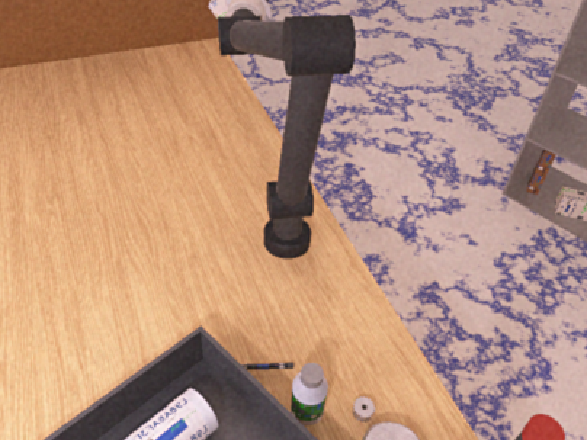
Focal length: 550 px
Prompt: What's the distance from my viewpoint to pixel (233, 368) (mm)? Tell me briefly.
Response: Measured from the camera, pixel (233, 368) is 768mm away.

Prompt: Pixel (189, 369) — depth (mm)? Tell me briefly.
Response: Pixel (189, 369) is at a depth of 829mm.

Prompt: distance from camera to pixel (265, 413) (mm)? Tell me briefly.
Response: The distance between the lens and pixel (265, 413) is 762mm.

